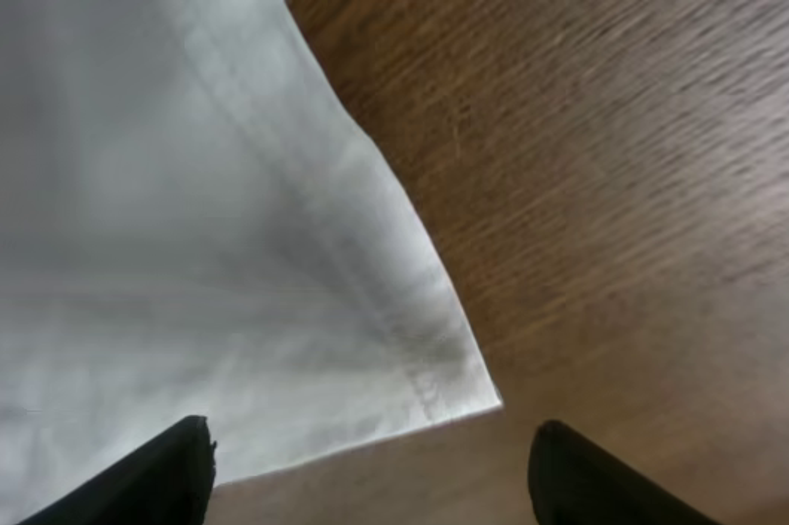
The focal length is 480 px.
gripper move toward the white cloth seen at (168, 259) (inches; count right and down and forward as positive)	(-2, -1, +1)
